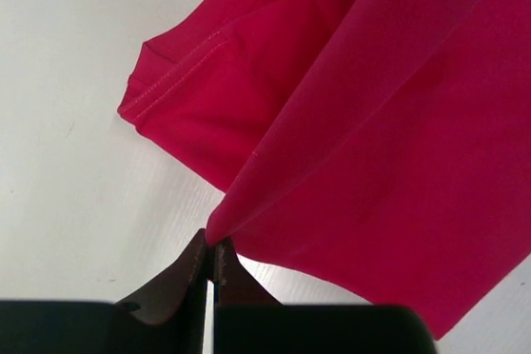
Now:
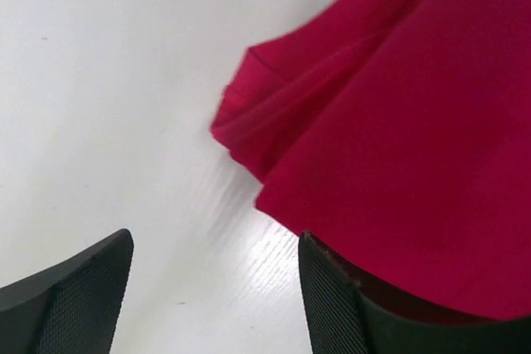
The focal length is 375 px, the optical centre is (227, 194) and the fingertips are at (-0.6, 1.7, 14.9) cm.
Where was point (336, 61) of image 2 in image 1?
[209, 44]
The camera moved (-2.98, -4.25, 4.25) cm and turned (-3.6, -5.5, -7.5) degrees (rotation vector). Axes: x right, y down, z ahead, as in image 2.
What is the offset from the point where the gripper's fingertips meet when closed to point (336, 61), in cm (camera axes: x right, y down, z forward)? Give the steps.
Match in image 1: (209, 44)
Lens distortion: small
Corrected for the turn = (209, 44) rotated by (3.6, 5.5, 7.5) degrees = (267, 17)
Shift in x = 267 - 336 = -69 px
Pixels from centre = 267 - 227 = 40 px
Depth = (focal length * move right - pixels from centre * move ahead) / shift = (375 * (-2.98) - 40 * 4.25) / (-69) = (-1117.5 - 170) / (-69) = -1287.5 / (-69) = 18.7 cm
Right of the camera = (x - centre x) * depth / focal length = (336 - 227) * 18.7 / 375 = 5.4 cm
Down from the camera = (y - centre y) * depth / focal length = (61 - 194) * 18.7 / 375 = -6.6 cm
From the fingertips = (right, down, depth) - fingertips = (5.4, -6.6, 18.7) - (-0.6, 1.7, 14.9) = (6.0, -8.3, 3.8) cm
Would the fingertips close on that exact spot? no
